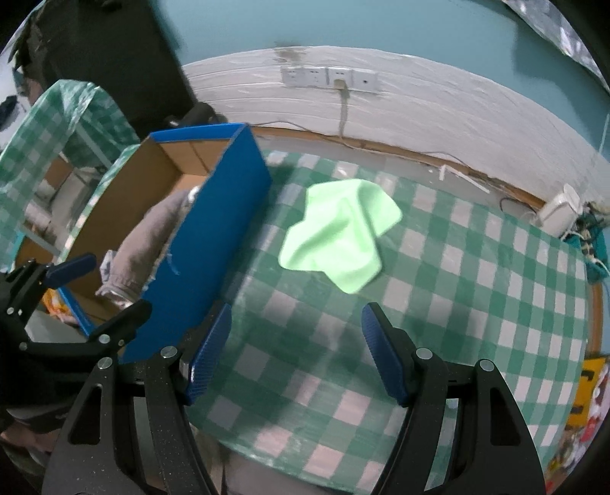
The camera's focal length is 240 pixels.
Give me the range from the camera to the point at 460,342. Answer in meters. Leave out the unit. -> 0.211
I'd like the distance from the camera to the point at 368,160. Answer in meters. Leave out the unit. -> 0.814
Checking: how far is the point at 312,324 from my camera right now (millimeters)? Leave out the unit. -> 246
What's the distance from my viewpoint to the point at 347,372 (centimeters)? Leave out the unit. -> 22.0
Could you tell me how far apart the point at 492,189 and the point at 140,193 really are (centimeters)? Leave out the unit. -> 109.7
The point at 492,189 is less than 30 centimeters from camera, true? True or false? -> false
